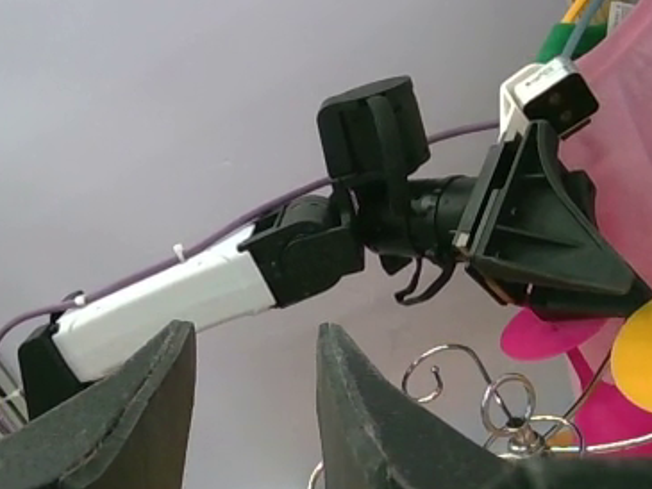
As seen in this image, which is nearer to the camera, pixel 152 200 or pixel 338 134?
pixel 338 134

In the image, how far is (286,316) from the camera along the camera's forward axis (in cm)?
89.8

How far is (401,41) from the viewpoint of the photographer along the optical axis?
2.540 ft

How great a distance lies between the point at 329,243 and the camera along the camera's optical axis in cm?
48.6

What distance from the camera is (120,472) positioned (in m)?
0.084

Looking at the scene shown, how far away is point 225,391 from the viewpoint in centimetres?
94.0

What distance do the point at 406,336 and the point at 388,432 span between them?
2.719ft

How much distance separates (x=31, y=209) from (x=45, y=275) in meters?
0.091

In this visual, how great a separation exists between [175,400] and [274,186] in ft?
2.352

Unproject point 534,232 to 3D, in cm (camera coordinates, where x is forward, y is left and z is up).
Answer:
(40.2, -11.8, 0.7)

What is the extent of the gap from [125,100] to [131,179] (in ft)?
0.313

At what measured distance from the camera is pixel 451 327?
2.943 feet

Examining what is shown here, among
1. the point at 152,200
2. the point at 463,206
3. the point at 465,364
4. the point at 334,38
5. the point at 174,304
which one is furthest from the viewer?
the point at 465,364

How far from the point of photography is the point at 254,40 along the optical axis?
2.549 feet

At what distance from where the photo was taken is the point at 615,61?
1.768ft

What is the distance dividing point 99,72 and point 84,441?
783 mm

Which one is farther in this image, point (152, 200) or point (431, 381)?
point (431, 381)

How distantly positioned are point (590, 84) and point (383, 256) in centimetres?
20.1

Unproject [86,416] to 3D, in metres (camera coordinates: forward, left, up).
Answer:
(0.090, 0.032, -0.023)

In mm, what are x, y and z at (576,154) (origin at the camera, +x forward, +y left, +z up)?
(531, -186, 67)

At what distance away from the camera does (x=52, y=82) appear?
80.0 centimetres

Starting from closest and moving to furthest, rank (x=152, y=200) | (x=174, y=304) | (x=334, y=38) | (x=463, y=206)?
(x=463, y=206), (x=174, y=304), (x=334, y=38), (x=152, y=200)

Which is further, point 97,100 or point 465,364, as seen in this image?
point 465,364
